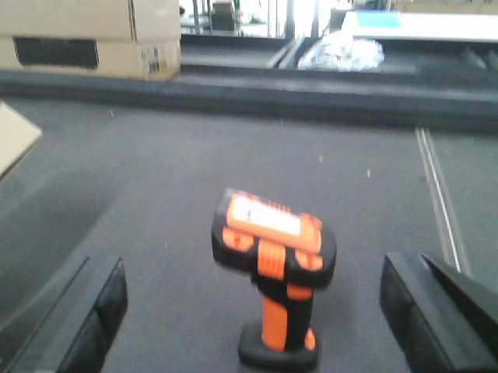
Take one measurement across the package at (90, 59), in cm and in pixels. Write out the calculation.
Real span ~ 8.9 cm
Opposite edges: (90, 40), (90, 74)
Span in pixels = 74 - 40 = 34 px
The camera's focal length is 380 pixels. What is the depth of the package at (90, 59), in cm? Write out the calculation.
Distance from the camera = focal length * real span / span in pixels = 380 * 8.9 / 34 = 99.5 cm
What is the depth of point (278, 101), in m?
0.916
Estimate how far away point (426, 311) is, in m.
0.087
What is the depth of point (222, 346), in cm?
41.4
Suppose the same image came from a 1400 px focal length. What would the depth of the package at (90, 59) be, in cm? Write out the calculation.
Distance from the camera = focal length * real span / span in pixels = 1400 * 8.9 / 34 = 366.5 cm
